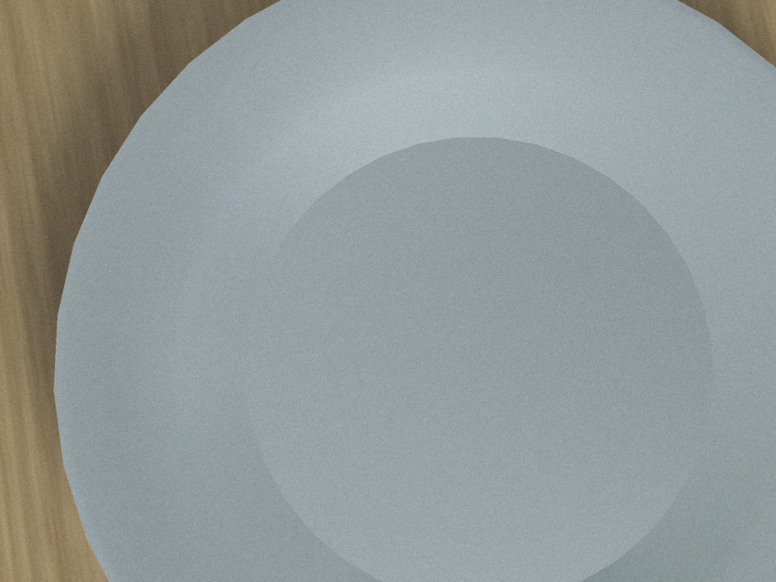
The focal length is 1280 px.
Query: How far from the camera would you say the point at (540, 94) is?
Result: The camera is 377 millimeters from the point at (540, 94).
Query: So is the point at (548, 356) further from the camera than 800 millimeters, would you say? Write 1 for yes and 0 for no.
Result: 0
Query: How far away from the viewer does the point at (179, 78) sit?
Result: About 363 millimeters from the camera.
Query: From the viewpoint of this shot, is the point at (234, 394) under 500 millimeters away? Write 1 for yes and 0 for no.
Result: 1
